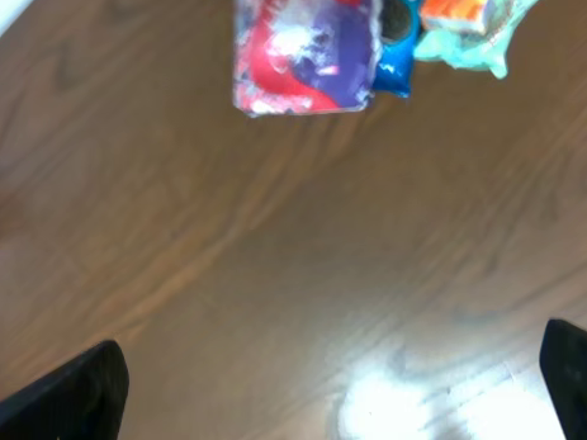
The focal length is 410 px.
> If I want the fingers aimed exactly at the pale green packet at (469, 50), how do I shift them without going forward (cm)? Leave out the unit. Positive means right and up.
+12.4, +5.2
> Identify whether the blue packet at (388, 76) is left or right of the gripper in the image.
right
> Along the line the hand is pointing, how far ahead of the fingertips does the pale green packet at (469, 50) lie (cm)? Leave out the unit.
30.2
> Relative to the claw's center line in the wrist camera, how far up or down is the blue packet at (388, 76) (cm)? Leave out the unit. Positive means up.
+3.0
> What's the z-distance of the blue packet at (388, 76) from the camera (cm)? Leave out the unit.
36.2
